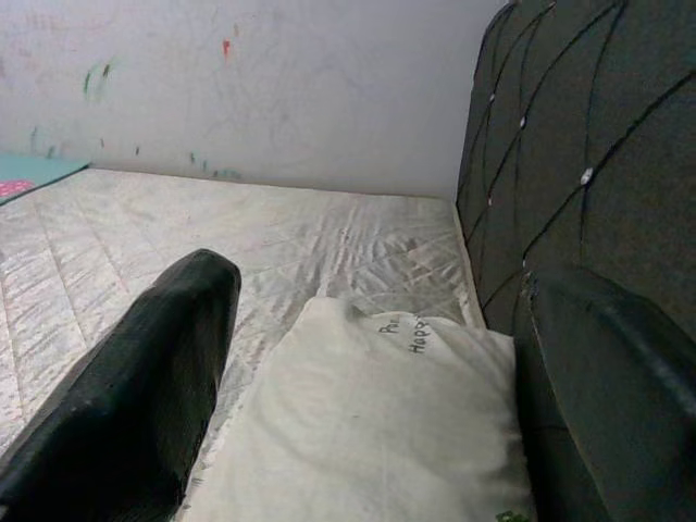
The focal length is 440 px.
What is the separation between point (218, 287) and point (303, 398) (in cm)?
37.8

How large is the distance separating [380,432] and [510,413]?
0.169 metres

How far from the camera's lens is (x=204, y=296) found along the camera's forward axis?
0.079 metres

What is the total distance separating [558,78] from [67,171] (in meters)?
1.392

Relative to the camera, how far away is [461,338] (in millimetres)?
547

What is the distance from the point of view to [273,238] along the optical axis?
3.447 ft

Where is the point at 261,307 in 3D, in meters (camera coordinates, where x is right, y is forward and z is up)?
(-0.164, 0.819, -0.096)

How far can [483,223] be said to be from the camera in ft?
2.939

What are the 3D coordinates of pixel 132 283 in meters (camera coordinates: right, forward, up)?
(-0.427, 0.866, -0.055)

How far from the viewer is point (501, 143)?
0.810 m

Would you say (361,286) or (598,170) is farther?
(361,286)

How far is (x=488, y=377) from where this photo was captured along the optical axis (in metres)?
0.505

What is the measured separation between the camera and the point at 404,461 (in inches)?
15.01

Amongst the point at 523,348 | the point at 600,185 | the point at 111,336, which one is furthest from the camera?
the point at 523,348

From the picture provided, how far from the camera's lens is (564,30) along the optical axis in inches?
22.41

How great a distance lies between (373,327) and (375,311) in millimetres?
266

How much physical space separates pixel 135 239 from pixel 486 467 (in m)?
0.912

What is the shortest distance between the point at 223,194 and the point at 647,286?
1135 millimetres

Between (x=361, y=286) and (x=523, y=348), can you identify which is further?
(x=361, y=286)

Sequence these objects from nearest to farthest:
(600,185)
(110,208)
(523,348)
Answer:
1. (600,185)
2. (523,348)
3. (110,208)

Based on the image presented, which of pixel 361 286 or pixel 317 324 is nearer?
pixel 317 324

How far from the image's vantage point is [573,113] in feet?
1.645

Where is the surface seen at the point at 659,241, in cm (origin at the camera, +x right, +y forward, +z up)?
(22.5, 32.4, 0.9)
